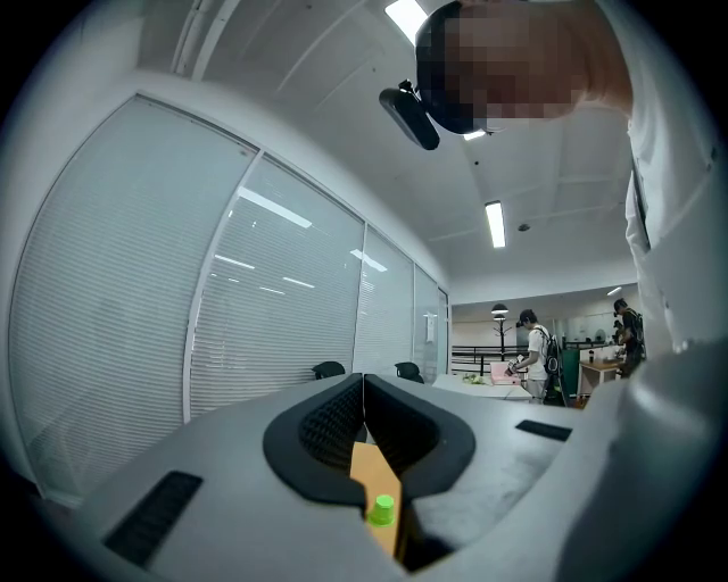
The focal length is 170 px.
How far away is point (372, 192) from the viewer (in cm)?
182.2

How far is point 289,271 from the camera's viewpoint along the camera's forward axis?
3.316 feet

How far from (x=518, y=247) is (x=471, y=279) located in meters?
1.368

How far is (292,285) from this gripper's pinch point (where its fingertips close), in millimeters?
1018

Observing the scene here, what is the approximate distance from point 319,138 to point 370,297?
160.2 centimetres

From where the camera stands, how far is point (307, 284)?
43.35 inches

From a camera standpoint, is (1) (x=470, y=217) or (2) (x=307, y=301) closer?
(2) (x=307, y=301)

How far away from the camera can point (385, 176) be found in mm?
2121

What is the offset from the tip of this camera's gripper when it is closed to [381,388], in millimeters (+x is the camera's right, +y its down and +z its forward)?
(2, 0, -24)

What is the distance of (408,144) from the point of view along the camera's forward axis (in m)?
1.780

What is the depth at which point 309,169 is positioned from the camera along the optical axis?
1.177m

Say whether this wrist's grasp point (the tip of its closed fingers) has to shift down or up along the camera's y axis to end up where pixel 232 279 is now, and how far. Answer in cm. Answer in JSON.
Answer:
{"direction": "up", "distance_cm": 11.4}

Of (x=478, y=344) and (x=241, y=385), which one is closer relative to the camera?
(x=241, y=385)

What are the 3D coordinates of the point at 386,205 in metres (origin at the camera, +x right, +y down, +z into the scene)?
(0.287, -1.081, 2.021)

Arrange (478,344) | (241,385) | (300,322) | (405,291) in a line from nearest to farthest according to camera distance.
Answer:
1. (241,385)
2. (300,322)
3. (405,291)
4. (478,344)

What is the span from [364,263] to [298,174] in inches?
35.89

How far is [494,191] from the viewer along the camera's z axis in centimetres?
223.1

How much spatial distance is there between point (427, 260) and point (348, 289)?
196.0cm

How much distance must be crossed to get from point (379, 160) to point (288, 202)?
1721 millimetres

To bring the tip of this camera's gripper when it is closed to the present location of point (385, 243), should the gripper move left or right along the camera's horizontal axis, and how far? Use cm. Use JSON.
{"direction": "right", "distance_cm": 23.4}

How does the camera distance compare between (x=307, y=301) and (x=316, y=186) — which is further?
(x=316, y=186)

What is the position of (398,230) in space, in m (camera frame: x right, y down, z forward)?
(0.467, -0.805, 2.178)

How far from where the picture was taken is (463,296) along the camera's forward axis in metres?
3.735

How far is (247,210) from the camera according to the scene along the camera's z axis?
2.706 ft

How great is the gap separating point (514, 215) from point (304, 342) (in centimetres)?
401.3

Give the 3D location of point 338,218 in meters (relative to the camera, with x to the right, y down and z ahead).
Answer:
(-0.208, -0.603, 1.365)

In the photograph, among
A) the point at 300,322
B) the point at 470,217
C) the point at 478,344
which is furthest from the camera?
the point at 478,344
